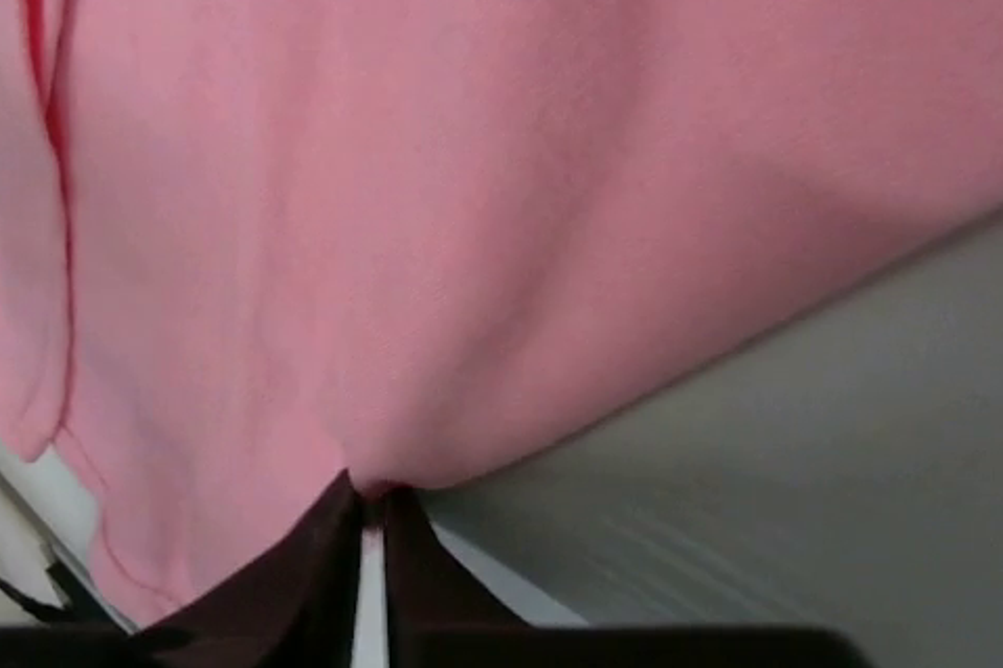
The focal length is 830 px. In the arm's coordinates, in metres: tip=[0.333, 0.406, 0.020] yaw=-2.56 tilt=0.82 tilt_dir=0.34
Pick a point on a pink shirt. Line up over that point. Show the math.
Pink shirt: pixel (514, 156)
Where the gripper would land: (376, 485)
Error right in the image ≈ 0.026 m
Error up in the image ≈ 0.073 m
Image right, in the arm's axes = (cos(yaw), sin(yaw)) = (cos(-2.56), sin(-2.56)) = (-0.836, -0.549)
Image up, in the arm's axes = (-sin(yaw), cos(yaw)) = (0.549, -0.836)
Move = error right × image right + error up × image up = 0.026 × (-0.836, -0.549) + 0.073 × (0.549, -0.836) = (0.018, -0.075) m
Goal = tip + move = (0.333, 0.406) + (0.018, -0.075) = (0.351, 0.331) m
Distance to move = √(0.018² + (-0.075)²) = 0.077 m
Lined up to begin with (within 0.02 m)? 0.077 ≥ 0.02, so no
